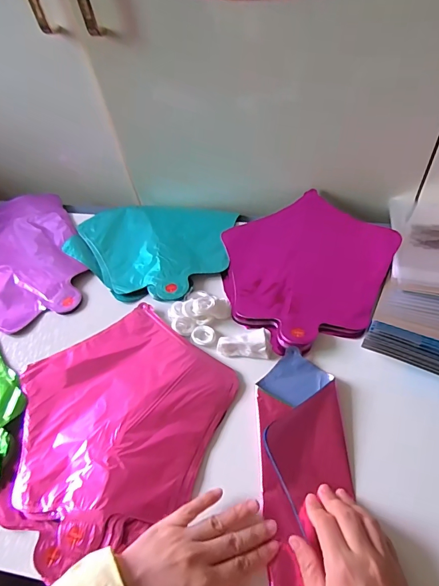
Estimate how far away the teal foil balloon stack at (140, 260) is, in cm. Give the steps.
Edge pixels: (64, 251), (226, 251)
True span: about 23.9 cm
Span in pixels = 226 - 64 = 162 px
Focal length: about 380 px
Distance from the camera = focal length * true span / span in pixels = 380 * 23.9 / 162 = 56.1 cm
